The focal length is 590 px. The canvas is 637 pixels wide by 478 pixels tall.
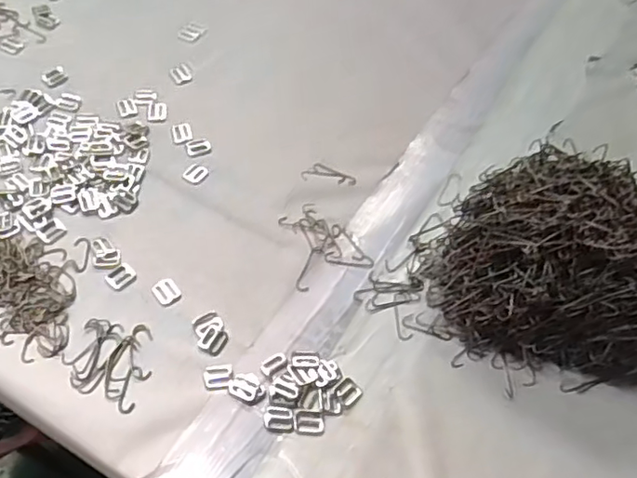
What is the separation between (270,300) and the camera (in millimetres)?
484

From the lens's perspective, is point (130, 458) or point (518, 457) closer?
point (130, 458)

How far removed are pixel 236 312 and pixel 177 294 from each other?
0.052 m

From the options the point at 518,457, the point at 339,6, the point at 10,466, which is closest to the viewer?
the point at 518,457

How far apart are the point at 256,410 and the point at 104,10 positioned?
47.2cm

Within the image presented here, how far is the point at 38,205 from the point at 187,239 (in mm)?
134

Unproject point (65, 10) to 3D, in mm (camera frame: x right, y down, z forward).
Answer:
(-275, -239, 648)

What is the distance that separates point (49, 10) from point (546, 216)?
53.5 centimetres

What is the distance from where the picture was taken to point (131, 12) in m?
0.660

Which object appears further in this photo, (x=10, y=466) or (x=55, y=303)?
(x=10, y=466)

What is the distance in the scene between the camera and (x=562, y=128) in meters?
0.664

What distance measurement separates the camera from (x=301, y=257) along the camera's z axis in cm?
51.0

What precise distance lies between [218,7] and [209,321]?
15.09 inches

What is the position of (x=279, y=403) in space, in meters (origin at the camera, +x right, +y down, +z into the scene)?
(-0.031, 0.124, 0.431)

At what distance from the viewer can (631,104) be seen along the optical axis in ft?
2.296

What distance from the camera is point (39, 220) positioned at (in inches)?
19.33

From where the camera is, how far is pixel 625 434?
46.9cm

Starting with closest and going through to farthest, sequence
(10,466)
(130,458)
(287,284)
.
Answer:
(130,458) < (287,284) < (10,466)

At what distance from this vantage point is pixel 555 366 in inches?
19.46

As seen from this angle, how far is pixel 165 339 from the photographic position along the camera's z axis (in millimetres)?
449

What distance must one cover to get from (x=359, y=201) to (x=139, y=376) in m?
0.255

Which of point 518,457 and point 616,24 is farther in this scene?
point 616,24

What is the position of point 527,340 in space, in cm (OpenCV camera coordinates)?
(15.5, 8.1, 47.2)
